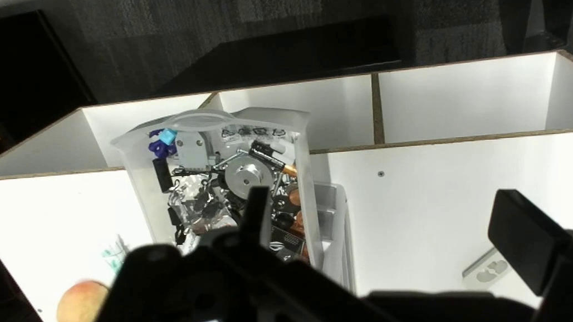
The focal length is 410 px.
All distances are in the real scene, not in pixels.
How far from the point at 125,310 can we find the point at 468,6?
3.948ft

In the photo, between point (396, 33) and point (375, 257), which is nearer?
point (375, 257)

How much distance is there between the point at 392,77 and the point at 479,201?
0.311m

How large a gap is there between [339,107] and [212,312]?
667 millimetres

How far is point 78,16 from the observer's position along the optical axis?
1.302 m

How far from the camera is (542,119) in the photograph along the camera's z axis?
701 mm

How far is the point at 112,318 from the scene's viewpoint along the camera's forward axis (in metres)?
0.085

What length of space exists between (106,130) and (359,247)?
60.5 cm

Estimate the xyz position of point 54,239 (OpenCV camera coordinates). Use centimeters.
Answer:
(-34.4, 11.7, 61.9)

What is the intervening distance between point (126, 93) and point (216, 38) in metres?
0.386

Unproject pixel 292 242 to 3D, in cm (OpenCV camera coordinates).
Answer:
(0.5, 7.6, 37.8)

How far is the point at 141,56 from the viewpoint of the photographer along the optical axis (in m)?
1.326

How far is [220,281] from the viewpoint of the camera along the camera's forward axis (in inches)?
4.40

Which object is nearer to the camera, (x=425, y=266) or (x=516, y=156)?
(x=516, y=156)

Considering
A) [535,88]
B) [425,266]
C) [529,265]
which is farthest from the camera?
[535,88]

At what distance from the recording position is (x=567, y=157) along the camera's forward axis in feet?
1.409

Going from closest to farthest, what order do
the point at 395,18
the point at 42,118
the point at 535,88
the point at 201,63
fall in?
the point at 535,88 < the point at 201,63 < the point at 395,18 < the point at 42,118

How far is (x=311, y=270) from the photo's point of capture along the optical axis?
0.307 ft

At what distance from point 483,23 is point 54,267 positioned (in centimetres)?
113.2

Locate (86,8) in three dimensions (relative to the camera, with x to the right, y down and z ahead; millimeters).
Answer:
(-602, -459, 1285)

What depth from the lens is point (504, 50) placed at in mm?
1116

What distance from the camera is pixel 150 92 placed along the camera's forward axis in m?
1.382

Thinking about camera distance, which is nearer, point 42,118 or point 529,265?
point 529,265
